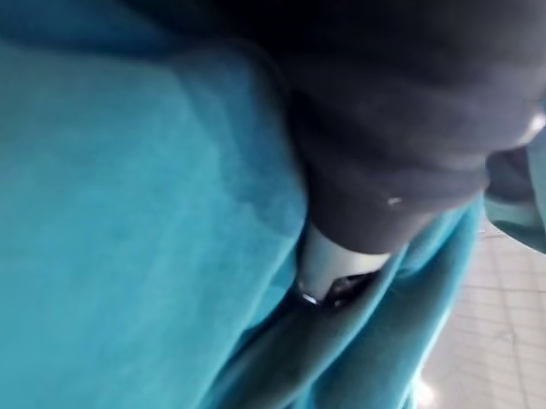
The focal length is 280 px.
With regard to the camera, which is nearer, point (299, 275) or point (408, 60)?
point (408, 60)

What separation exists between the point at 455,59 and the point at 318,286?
5.3 centimetres

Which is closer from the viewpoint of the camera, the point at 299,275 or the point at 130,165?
the point at 130,165

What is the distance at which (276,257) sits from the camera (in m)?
0.062

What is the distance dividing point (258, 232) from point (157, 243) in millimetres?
20

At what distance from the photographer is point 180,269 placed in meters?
0.055

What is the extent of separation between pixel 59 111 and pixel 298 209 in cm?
4.2

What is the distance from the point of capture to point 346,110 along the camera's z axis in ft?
0.168

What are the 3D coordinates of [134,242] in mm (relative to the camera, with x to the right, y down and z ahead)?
(-24, 7, 49)

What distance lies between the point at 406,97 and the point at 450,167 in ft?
0.052

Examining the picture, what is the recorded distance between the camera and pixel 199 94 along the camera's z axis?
0.049 meters

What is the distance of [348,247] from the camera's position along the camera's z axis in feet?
0.197

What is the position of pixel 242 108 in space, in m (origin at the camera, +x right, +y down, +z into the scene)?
(-0.006, -0.018, 0.053)

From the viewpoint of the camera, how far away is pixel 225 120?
0.052 meters

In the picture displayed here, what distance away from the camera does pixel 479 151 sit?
0.050m

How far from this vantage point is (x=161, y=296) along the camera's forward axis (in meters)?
0.054

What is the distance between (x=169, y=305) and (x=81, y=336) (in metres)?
0.014

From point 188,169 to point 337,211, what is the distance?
0.097ft

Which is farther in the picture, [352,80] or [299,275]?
[299,275]

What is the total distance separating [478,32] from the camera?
40 millimetres

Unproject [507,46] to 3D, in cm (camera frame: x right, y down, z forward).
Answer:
(3.4, -2.3, 4.0)
